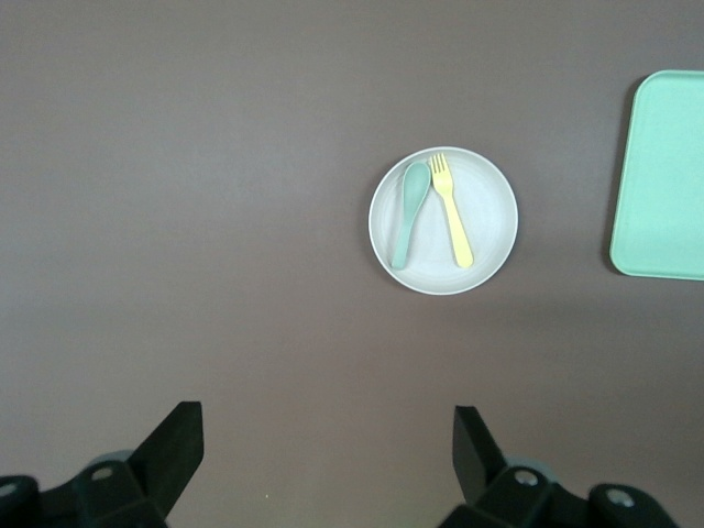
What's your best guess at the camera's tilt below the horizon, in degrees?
roughly 81°
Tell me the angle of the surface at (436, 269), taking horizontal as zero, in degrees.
roughly 10°
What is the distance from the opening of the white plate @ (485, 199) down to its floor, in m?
roughly 0.017m
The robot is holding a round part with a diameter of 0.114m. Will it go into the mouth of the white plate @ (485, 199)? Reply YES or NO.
YES
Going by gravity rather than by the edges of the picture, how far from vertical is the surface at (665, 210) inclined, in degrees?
roughly 85°
